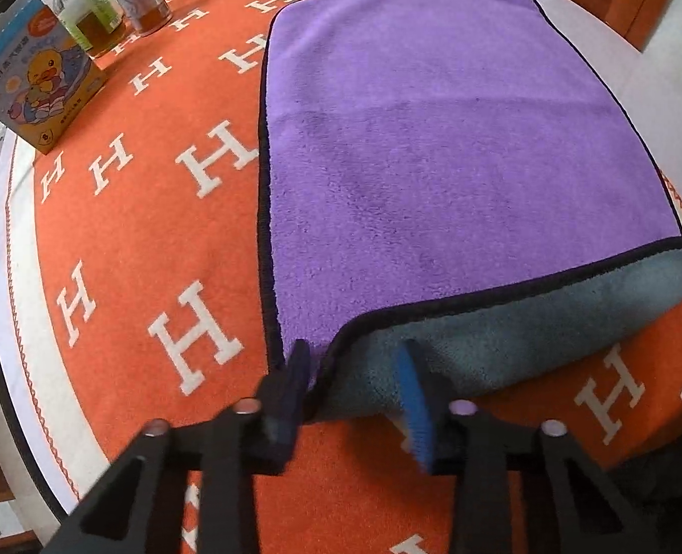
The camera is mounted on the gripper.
Input: Judging by depth only, is pixel (138, 51) nearer to the viewer than pixel (334, 265)?
Output: nope
Input: How far does pixel (275, 153) lie from the point of view of this shot? Reply in plain English.
Output: The camera depth at pixel (275, 153) is 15.8 cm.
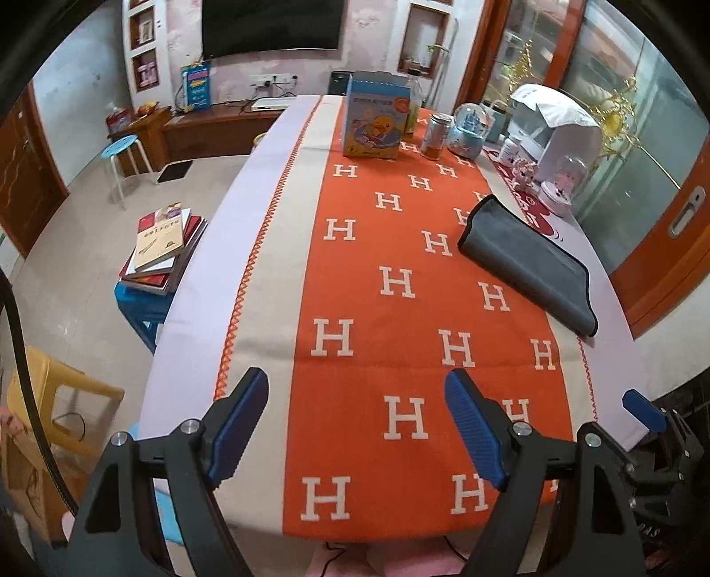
Input: Judging by depth only, is pixel (509, 195) nearer to the viewer than pixel (513, 254)?
Output: nope
Input: How far does pixel (291, 324) lie from the point of view of this shot? Reply in plain English.
Output: The camera depth at pixel (291, 324) is 30.3 cm.
